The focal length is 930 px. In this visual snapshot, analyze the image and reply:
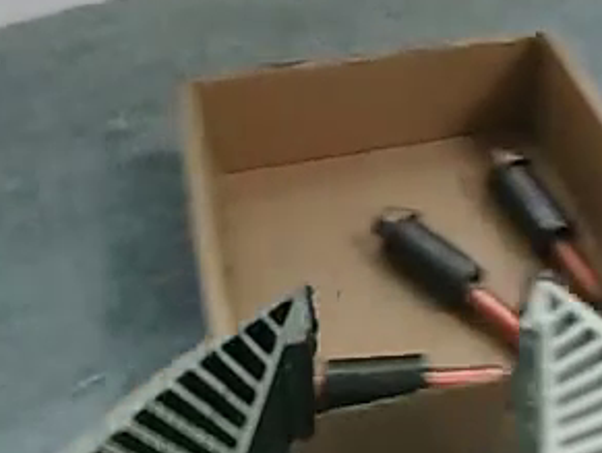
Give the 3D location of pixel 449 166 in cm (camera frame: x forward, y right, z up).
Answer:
(38.8, 6.2, 2.5)

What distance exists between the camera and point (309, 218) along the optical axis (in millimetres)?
372

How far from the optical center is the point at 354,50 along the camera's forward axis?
451mm

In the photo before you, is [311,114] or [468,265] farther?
[311,114]

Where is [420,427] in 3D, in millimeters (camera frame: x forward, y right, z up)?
(271, 35, -58)

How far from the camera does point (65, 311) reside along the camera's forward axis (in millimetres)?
351

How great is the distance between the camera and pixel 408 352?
1.065 feet

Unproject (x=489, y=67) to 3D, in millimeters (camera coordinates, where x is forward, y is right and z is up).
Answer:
(377, 77, 65)

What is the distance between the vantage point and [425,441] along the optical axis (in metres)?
0.278

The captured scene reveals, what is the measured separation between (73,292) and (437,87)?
6.45 inches

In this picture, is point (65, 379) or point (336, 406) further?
point (65, 379)

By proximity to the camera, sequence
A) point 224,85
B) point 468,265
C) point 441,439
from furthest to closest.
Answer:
point 224,85
point 468,265
point 441,439

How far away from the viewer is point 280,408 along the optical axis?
117 millimetres

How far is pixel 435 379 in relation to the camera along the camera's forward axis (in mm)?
304

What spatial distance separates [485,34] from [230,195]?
163 mm

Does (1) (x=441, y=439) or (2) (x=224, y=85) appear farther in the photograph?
(2) (x=224, y=85)

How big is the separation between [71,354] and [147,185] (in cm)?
8.6

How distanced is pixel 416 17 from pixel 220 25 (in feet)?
0.329

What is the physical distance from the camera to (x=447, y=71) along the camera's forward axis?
375mm

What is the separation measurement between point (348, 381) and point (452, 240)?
0.279ft

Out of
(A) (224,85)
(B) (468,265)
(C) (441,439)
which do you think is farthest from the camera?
(A) (224,85)

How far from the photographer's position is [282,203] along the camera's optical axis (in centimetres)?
37.8
